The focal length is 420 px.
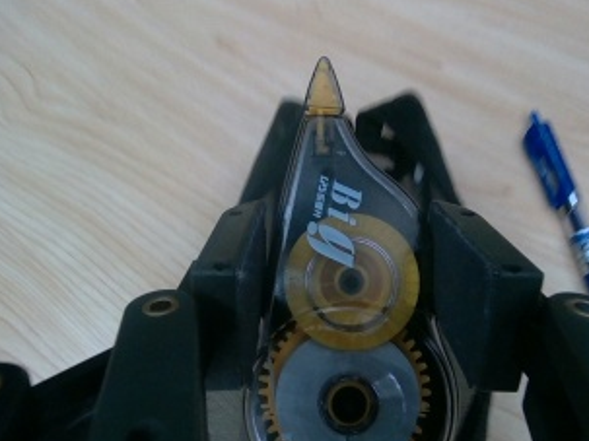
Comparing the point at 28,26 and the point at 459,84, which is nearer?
the point at 459,84

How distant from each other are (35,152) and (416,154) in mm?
237

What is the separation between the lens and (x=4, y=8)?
1.101ft

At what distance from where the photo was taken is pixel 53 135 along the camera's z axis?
0.899ft

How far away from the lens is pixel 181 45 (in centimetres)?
29.5

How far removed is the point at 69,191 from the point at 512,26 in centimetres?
29.8

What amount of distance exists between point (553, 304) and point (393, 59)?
0.769 feet

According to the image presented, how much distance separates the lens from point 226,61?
28.4cm

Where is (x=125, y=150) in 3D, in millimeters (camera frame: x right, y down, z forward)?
(-104, -43, 262)

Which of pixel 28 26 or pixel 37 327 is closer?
pixel 37 327

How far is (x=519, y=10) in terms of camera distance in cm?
27.5

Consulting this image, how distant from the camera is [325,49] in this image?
0.28 metres

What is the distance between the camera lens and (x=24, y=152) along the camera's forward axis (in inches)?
10.67

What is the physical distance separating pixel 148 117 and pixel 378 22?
0.544ft

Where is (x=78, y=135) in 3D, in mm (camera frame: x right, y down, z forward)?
(-138, -55, 272)

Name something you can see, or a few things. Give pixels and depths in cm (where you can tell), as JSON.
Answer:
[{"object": "clear correction-tape dispenser", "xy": [337, 193]}, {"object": "wooden table", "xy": [69, 179], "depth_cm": 25.8}, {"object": "blue pen", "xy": [574, 218], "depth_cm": 20.4}]

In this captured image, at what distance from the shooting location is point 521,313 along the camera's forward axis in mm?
71

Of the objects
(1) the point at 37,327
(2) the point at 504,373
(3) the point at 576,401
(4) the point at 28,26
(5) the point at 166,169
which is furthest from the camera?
(4) the point at 28,26
